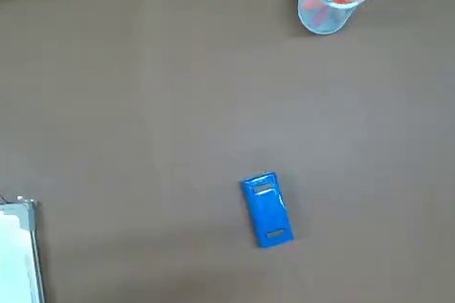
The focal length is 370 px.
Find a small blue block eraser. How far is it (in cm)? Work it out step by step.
Location: (261, 189)
Edge pixels: (258, 176), (277, 244)
Apparent size = sqrt((277 - 258)**2 + (244 - 176)**2) = 71 px
Physical size ~ 10.7 cm
Depth = focal length * physical size / apparent size = 370 * 10.7 / 71 = 55.8 cm
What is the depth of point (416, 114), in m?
0.585
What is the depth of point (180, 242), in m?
0.595
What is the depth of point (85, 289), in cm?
59.8
